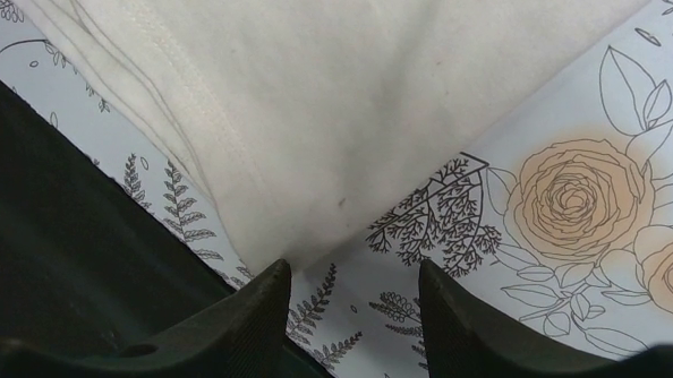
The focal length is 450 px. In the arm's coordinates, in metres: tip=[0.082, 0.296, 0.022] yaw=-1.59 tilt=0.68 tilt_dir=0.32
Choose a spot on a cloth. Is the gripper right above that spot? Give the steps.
Cloth: at (377, 50)
Spot straight below the gripper: (360, 261)
Gap right in the image ≈ 0.008 m
Gap up in the image ≈ 0.070 m
Image right, in the arm's axes = (cos(yaw), sin(yaw)) = (cos(-1.59), sin(-1.59)) = (-0.019, -1.000)
Image up, in the arm's axes = (-sin(yaw), cos(yaw)) = (1.000, -0.019)
Move = gap right × image right + gap up × image up = 0.008 × (-0.019, -1.000) + 0.070 × (1.000, -0.019) = (0.070, -0.009) m
New position = tip + move = (0.082, 0.296) + (0.070, -0.009) = (0.152, 0.287) m
Length of the move = √(0.070² + (-0.009)²) = 0.071 m
Lined up (within 0.02 m)? 0.071 ≥ 0.02, so no
